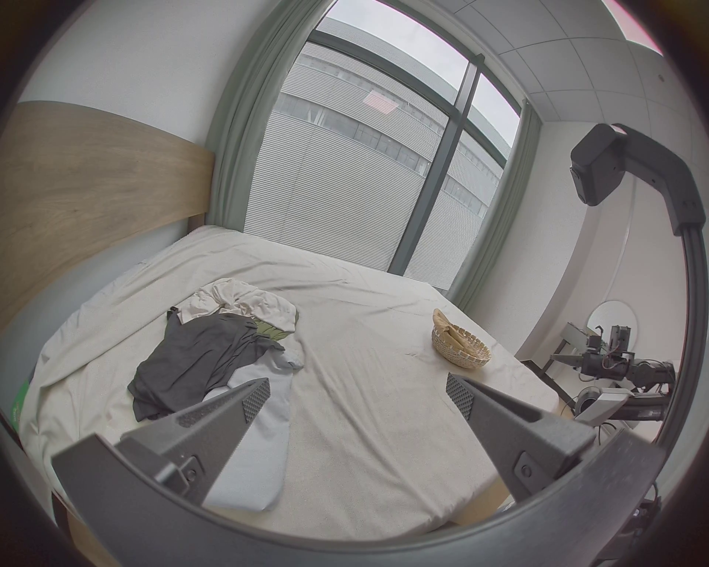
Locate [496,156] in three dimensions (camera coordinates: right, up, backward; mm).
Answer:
(1561, 1388, -1537)

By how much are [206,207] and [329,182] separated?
87.6 cm

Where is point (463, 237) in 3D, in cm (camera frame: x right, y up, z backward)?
(114.8, 48.1, -180.7)

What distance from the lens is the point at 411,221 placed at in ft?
5.35

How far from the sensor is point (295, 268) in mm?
957

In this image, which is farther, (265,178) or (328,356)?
(265,178)

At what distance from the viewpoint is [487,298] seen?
74.96 inches

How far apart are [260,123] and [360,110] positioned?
2.455ft

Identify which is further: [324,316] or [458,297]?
[458,297]

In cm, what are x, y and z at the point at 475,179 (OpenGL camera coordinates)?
(123.3, 105.2, -157.8)

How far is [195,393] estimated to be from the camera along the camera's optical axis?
237 millimetres

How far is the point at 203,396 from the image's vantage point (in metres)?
0.24

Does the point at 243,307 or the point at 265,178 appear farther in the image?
the point at 265,178

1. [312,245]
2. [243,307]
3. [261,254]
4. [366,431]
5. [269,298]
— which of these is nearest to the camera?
[366,431]

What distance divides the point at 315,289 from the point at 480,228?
71.48 inches

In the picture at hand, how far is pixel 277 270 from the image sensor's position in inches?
34.02

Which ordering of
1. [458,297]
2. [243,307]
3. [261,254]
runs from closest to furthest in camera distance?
[243,307] < [261,254] < [458,297]

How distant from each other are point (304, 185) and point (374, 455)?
1491mm

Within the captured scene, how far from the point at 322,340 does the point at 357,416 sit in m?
0.25

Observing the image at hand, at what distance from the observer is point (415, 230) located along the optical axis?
158.3 centimetres

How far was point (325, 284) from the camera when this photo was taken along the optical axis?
0.91 metres

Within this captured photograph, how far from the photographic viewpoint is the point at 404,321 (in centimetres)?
87.0

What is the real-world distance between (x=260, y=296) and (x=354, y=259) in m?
1.16
